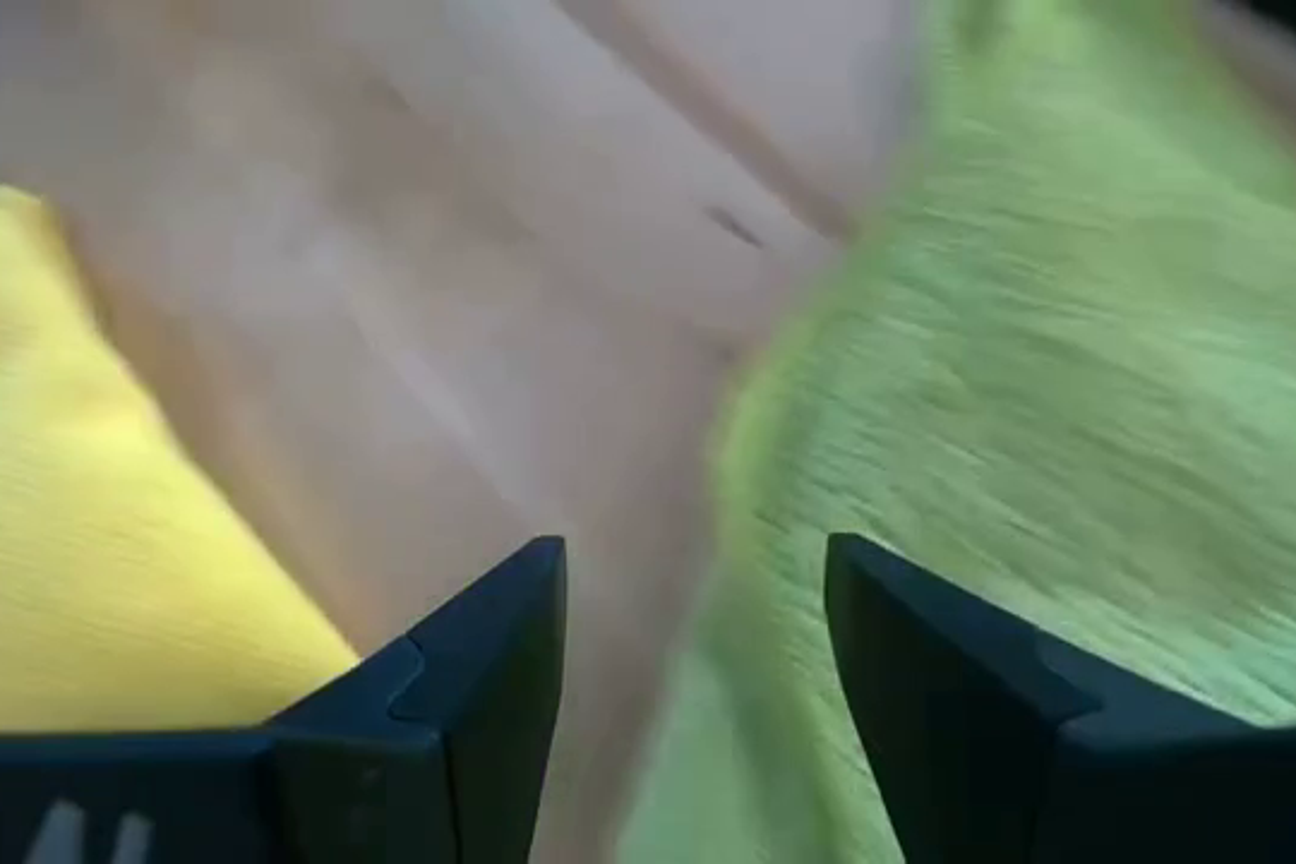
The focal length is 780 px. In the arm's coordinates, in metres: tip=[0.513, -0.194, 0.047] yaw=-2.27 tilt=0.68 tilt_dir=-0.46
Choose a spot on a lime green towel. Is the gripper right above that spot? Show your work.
Lime green towel: pixel (1062, 399)
Going straight down, the gripper lands at: (724, 598)
Error right in the picture: about 0.066 m
Error up in the picture: about 0.036 m
Picture right, in the arm's axes = (cos(yaw), sin(yaw)) = (cos(-2.27), sin(-2.27)) = (-0.644, -0.765)
Picture up, in the arm's axes = (-sin(yaw), cos(yaw)) = (0.765, -0.644)
Move = error right * picture right + error up * picture up = 0.066 * (-0.644, -0.765) + 0.036 * (0.765, -0.644) = (-0.015, -0.074) m
Goal = tip + move = (0.513, -0.194) + (-0.015, -0.074) = (0.498, -0.268) m
Distance to move = sqrt((-0.015)^2 + (-0.074)^2) = 0.076 m
Lined up (within 0.02 m)? 0.076 >= 0.02, so no
